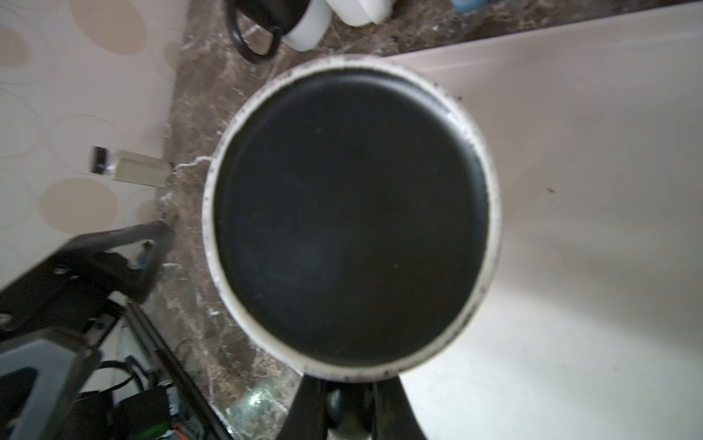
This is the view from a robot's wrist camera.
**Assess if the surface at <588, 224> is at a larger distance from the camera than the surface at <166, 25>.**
no

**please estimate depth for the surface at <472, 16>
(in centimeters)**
18.0 cm

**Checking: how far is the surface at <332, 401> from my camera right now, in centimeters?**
6.8 cm

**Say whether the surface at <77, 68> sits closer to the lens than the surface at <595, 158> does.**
no

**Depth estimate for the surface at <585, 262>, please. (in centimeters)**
13.3 cm

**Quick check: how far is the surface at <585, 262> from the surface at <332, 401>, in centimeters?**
15.0 cm

